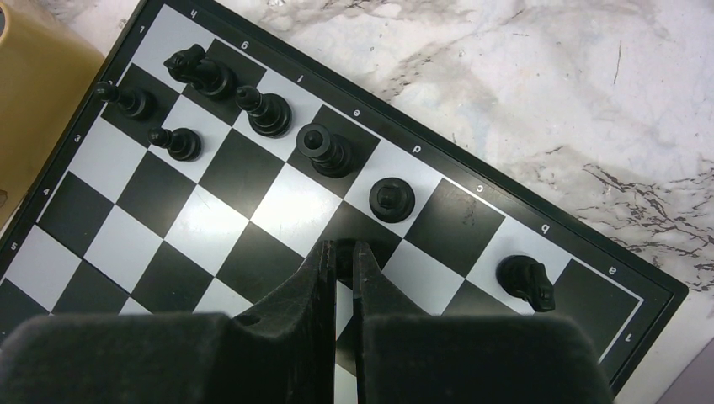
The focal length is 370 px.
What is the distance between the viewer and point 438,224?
15.8 cm

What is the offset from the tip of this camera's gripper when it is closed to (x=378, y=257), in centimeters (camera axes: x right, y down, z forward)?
(1.4, 0.4, 1.2)

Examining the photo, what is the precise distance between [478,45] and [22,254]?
251 mm

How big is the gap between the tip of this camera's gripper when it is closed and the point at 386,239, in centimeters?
2.1

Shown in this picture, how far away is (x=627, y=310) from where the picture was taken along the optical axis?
14.8 centimetres

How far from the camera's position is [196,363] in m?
0.031

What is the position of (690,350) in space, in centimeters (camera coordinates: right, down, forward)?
(14.7, 6.5, 16.0)

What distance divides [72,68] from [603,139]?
10.17 inches

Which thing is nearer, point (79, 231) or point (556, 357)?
point (556, 357)

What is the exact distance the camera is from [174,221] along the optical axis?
0.173 metres

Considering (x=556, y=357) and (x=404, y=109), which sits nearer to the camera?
(x=556, y=357)

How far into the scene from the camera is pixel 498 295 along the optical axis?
15.5 cm

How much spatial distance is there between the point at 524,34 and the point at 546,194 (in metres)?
0.077

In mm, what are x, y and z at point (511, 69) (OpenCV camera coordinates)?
(72, -64, 173)

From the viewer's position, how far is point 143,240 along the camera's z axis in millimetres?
175

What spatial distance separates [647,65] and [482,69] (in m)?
0.073

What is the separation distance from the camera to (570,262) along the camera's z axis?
0.497 ft

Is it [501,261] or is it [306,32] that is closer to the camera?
[501,261]

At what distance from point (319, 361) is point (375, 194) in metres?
0.086

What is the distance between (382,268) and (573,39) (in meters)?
0.139

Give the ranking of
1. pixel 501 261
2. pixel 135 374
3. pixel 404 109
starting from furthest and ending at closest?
pixel 404 109, pixel 501 261, pixel 135 374

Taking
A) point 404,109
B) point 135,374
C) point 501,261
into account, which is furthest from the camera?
point 404,109

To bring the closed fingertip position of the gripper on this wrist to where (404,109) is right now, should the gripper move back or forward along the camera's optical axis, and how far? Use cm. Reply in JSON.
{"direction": "forward", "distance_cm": 2.9}

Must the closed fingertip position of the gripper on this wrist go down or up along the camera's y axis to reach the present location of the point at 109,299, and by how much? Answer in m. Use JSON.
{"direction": "down", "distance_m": 0.028}

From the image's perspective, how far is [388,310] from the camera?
0.257 ft

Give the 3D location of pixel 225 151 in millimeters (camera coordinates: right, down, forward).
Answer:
(-63, -25, 171)

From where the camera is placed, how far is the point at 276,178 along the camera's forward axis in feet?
0.550
